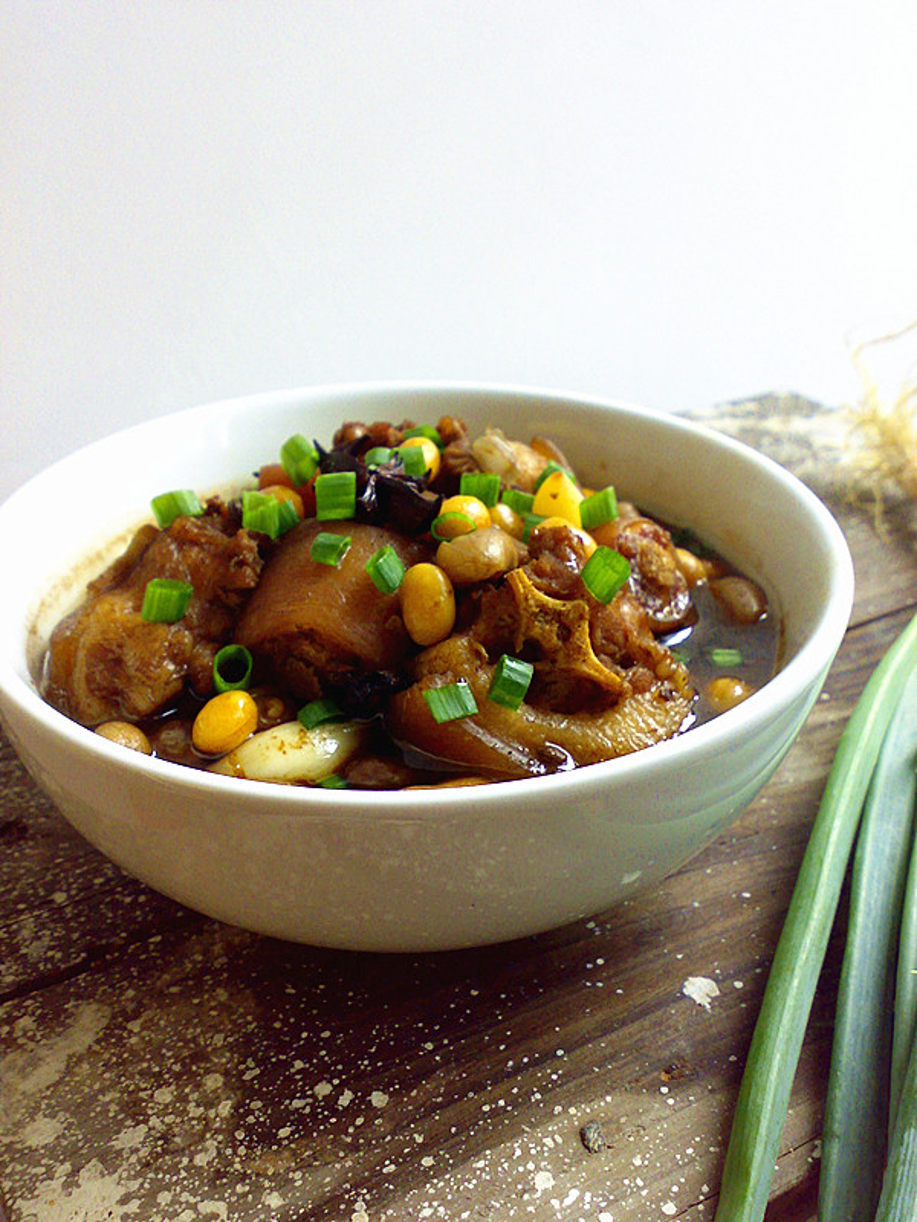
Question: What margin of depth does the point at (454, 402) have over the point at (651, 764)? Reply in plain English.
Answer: The gap is 0.129 m.

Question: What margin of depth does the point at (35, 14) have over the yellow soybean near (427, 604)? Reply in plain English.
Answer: The gap is 0.115 m.

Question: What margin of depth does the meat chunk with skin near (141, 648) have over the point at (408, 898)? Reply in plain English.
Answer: The gap is 0.056 m.

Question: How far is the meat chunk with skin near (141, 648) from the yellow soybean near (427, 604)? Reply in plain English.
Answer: Best guess: 0.055 m.

